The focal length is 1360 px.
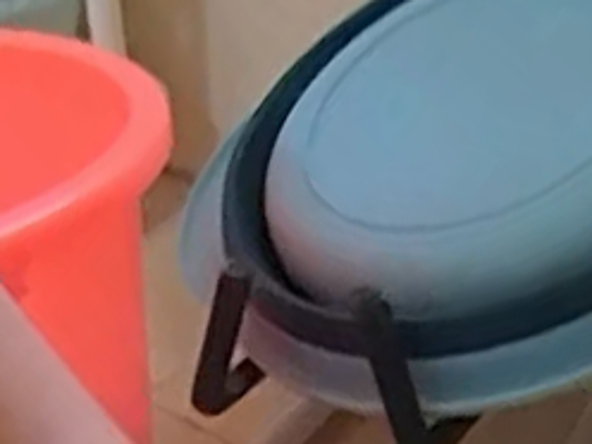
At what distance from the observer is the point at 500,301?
0.70 metres

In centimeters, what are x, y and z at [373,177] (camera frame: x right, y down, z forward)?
(4.4, -2.5, 77.6)

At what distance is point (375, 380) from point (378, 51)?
0.24 meters

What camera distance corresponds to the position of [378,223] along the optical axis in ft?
2.43

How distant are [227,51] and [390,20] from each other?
0.36m

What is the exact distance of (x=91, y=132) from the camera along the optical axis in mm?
678

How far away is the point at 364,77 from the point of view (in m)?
0.83

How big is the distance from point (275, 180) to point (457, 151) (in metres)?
0.11

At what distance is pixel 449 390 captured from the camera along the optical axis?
65.5 centimetres

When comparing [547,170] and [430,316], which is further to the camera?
[547,170]

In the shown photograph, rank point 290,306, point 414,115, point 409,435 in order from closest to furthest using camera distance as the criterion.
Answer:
point 409,435, point 290,306, point 414,115

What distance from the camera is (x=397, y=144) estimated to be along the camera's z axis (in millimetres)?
799

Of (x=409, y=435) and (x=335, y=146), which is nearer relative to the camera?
(x=409, y=435)

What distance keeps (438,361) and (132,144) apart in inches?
7.17

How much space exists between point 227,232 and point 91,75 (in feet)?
0.52

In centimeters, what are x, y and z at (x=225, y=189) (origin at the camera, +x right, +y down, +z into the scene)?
(-4.2, -1.9, 82.0)

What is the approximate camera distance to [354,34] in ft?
2.83

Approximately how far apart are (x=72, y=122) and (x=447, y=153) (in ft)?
0.73

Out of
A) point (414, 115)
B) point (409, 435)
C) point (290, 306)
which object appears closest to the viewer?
point (409, 435)

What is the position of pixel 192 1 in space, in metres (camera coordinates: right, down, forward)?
(-0.090, -0.191, 1.201)

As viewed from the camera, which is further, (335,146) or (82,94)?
(335,146)

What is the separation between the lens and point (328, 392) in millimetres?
711

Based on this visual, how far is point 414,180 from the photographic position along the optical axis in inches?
30.47
